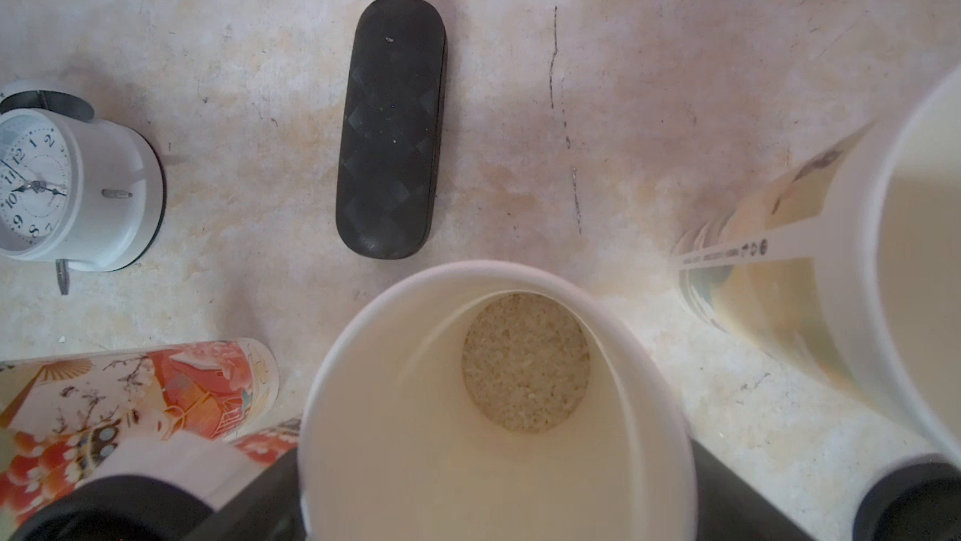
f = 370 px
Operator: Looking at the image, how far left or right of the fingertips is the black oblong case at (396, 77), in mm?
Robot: left 62 millimetres
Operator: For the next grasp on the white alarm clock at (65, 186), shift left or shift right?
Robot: left
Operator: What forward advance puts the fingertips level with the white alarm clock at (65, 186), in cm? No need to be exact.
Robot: 20 centimetres
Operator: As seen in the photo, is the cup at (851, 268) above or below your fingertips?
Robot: above
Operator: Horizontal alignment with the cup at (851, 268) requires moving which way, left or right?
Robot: right
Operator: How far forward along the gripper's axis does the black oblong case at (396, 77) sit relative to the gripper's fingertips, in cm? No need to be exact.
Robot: 20 centimetres
